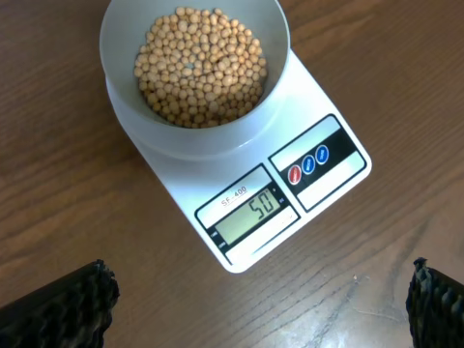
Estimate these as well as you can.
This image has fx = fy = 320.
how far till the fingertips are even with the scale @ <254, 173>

15.5 cm

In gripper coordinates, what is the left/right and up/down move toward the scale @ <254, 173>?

Left 0.7 cm, down 3.8 cm

